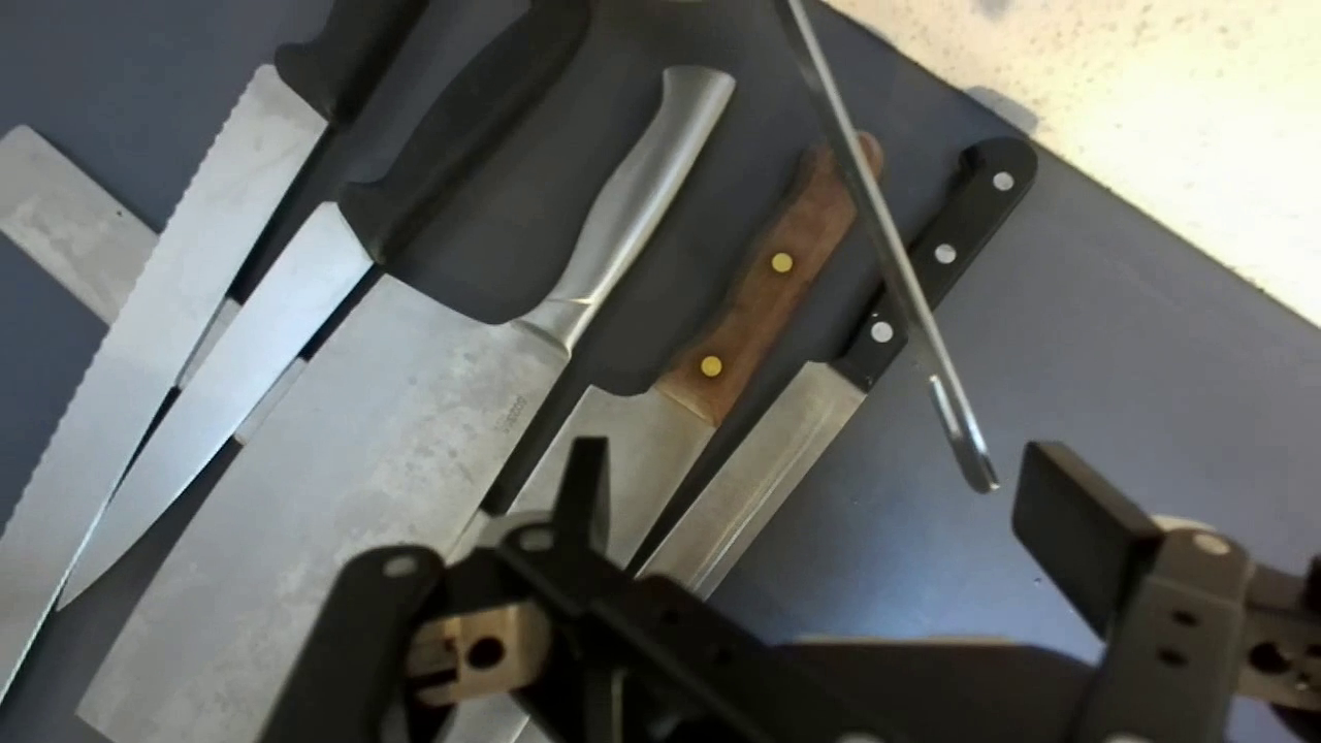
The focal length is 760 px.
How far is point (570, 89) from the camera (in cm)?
29.1
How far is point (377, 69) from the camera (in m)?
0.290
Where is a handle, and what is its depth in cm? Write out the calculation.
Position in the image: (708, 375)
Opposite edges: (746, 270), (799, 304)
Size in pixels = √((799 - 746)² + (304 - 270)²) = 63 px
True size ≈ 2.2 cm
Distance from the camera = focal length · true size / size in pixels = 760 · 2.2 / 63 = 26.5 cm
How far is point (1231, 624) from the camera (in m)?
0.089
